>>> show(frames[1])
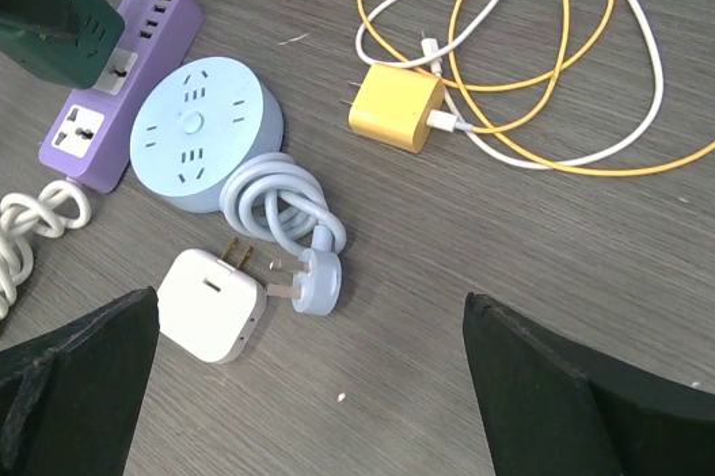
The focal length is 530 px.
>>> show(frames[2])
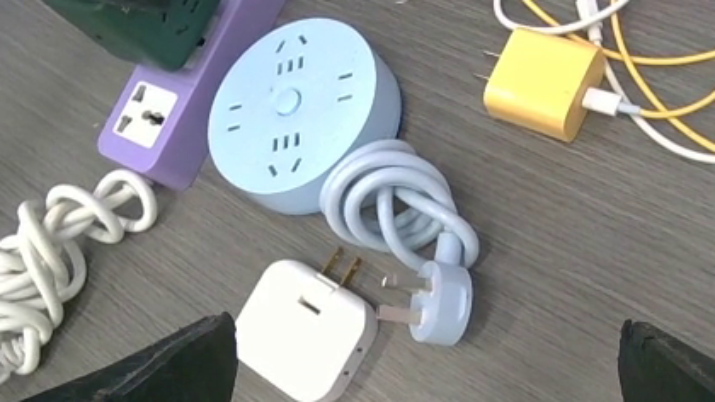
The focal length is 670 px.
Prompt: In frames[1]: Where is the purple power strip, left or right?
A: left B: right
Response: A

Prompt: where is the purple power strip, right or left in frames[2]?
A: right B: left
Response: B

